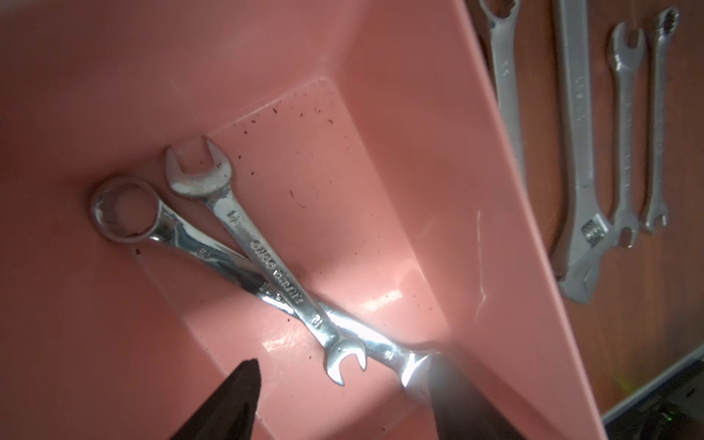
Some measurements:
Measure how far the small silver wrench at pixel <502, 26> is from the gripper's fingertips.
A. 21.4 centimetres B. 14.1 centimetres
A
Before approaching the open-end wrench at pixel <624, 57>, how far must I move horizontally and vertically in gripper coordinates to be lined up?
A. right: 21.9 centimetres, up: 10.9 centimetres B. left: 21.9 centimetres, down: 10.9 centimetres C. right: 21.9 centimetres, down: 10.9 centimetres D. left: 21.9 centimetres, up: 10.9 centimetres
A
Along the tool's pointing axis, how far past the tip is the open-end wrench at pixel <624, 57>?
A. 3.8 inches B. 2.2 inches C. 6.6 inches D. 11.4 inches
C
